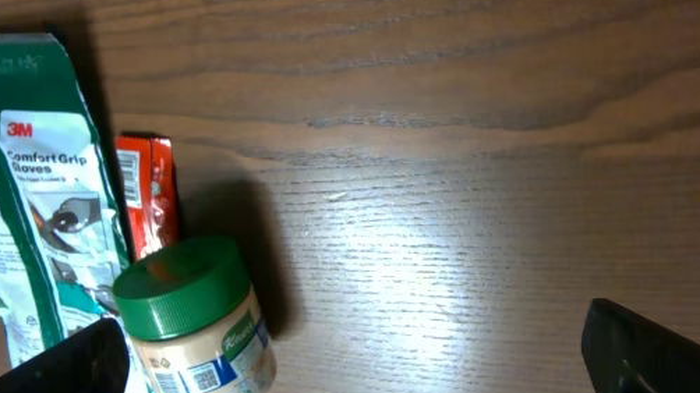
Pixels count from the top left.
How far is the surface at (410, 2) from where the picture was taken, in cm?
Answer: 19.0 cm
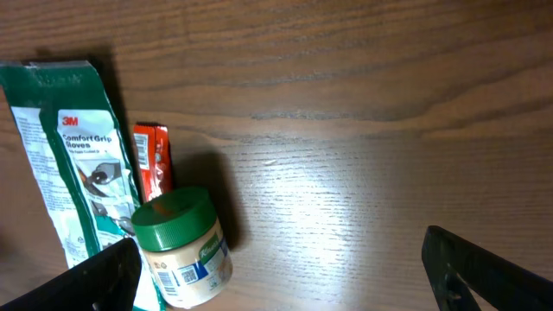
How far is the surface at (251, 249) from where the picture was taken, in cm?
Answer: 27.5 cm
